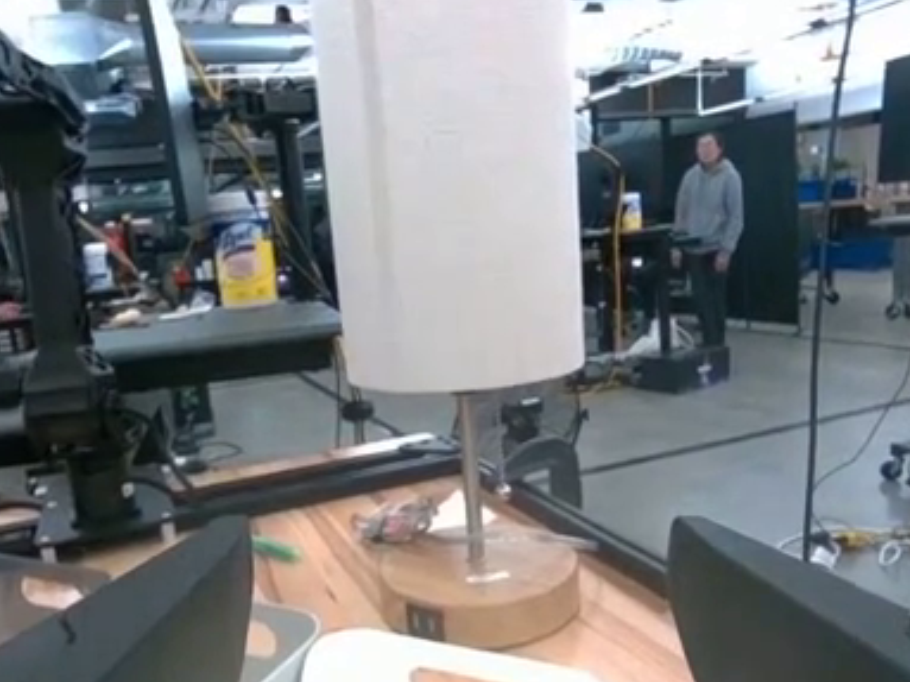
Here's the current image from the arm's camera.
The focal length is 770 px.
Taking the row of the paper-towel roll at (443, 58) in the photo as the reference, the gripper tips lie below it.
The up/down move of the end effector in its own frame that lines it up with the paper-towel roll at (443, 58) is 9.1 cm up.
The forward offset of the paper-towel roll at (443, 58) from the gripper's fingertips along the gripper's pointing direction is 33.1 cm.
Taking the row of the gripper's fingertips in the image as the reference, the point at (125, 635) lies below it.
